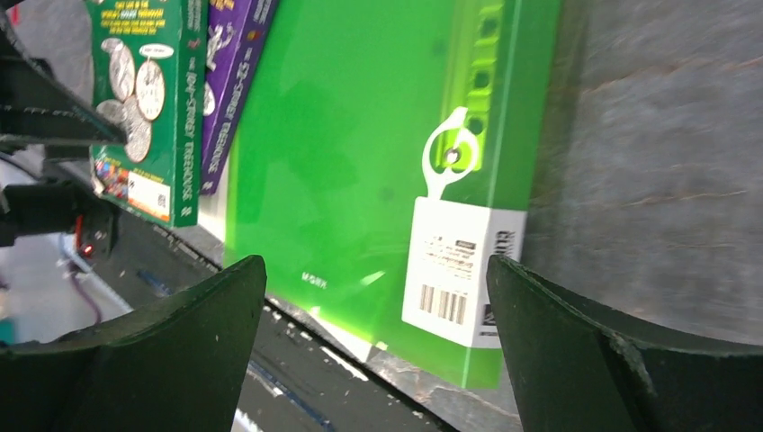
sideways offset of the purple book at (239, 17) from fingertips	10 cm to the left
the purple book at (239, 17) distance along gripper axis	20 cm
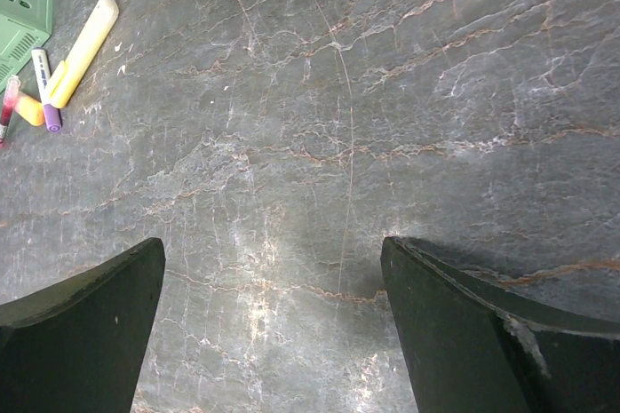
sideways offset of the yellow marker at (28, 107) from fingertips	26 cm to the left
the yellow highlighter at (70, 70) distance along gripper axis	23 cm
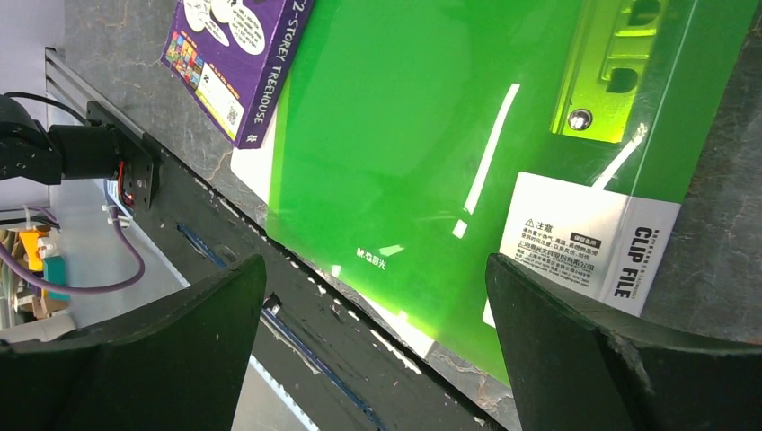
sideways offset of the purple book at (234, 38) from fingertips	10 cm to the left
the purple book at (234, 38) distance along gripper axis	19 cm
